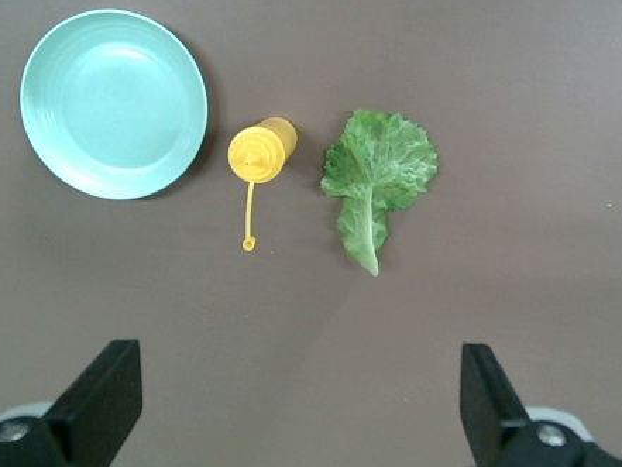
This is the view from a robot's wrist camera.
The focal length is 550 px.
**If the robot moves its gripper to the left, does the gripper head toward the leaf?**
No.

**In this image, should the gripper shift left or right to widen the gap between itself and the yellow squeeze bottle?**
right

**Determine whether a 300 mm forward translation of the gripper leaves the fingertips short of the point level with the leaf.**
Yes.

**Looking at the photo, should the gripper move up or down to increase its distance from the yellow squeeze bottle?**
down

